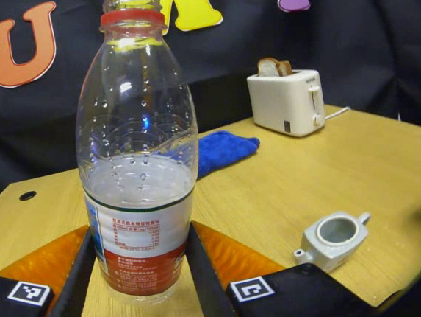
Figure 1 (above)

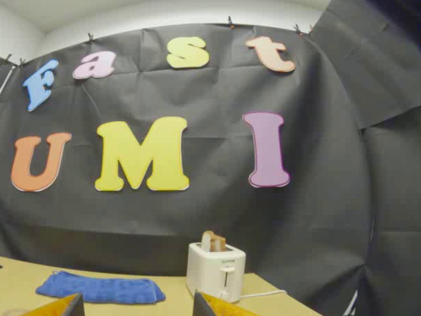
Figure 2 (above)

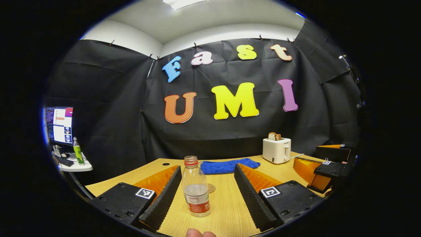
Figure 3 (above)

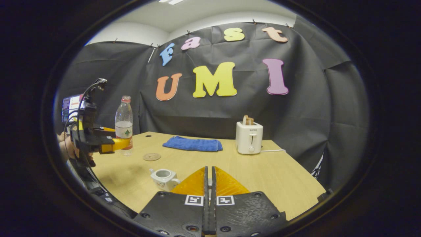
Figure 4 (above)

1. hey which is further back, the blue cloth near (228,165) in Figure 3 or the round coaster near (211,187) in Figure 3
the blue cloth
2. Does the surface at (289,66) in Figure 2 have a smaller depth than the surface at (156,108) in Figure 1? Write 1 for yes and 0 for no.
0
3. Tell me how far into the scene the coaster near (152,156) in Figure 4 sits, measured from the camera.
16.4 in
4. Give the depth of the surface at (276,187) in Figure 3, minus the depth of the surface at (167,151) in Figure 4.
-17.8 in
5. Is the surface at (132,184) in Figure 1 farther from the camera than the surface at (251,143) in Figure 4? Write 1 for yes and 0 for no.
0
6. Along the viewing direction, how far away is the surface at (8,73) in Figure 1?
17.3 in
